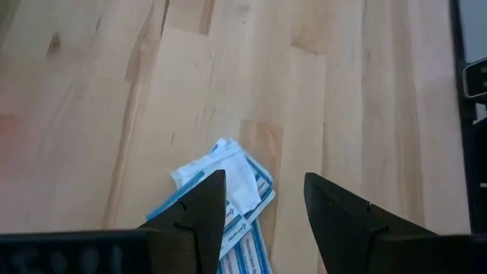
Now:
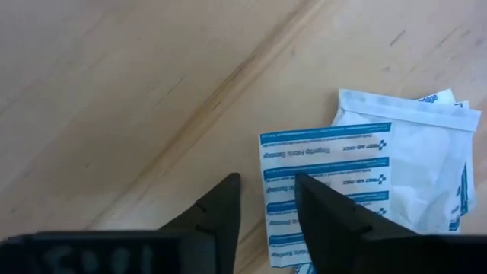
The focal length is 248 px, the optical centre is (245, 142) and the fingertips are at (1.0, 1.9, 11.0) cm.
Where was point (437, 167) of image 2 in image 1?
[238, 173]
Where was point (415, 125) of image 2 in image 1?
[215, 164]
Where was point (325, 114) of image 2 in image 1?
[170, 185]
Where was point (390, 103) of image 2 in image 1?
[197, 163]
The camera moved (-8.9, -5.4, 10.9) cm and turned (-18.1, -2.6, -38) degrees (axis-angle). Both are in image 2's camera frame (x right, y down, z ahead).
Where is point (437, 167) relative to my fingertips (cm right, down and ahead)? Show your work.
In image 1: (238, 173)
Lens distortion: small
With the camera's turn undone = (238, 173) rotated by (18.1, 2.6, 38) degrees = (256, 92)
Disparity in x = 256 − 437 = -181 px
Pixels from centre = 256 − 245 = 11 px
Depth = (focal length × move right − pixels from centre × move ahead) / disparity = (248 × (-8.9) − 11 × 10.9) / (-181) = (-2207.2 − 119.9) / (-181) = -2327.1 / (-181) = 12.9 cm
Right of the camera = (x − centre x) × depth / focal length = (437 − 245) × 12.9 / 248 = 10.0 cm
Down from the camera = (y − centre y) × depth / focal length = (167 − 142) × 12.9 / 248 = 1.3 cm
Offset = (right, down, depth) − fingertips = (10.0, 1.3, 12.9) − (1.0, 1.9, 11.0) = (9.0, -0.6, 1.9) cm
If I closed now, would that point be between the fingertips? no
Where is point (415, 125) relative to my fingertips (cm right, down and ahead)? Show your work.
In image 1: (215, 164)
Lens distortion: small
With the camera's turn undone = (215, 164) rotated by (18.1, 2.6, 38) degrees = (243, 70)
Disparity in x = 243 − 415 = -172 px
Pixels from centre = 243 − 245 = -2 px
Depth = (focal length × move right − pixels from centre × move ahead) / disparity = (248 × (-8.9) − (-2) × 10.9) / (-172) = (-2207.2 − (-21.8)) / (-172) = -2185.4 / (-172) = 12.7 cm
Right of the camera = (x − centre x) × depth / focal length = (415 − 245) × 12.7 / 248 = 8.7 cm
Down from the camera = (y − centre y) × depth / focal length = (125 − 142) × 12.7 / 248 = -0.9 cm
Offset = (right, down, depth) − fingertips = (8.7, -0.9, 12.7) − (1.0, 1.9, 11.0) = (7.7, -2.8, 1.7) cm
If I closed now, would that point be between the fingertips? no
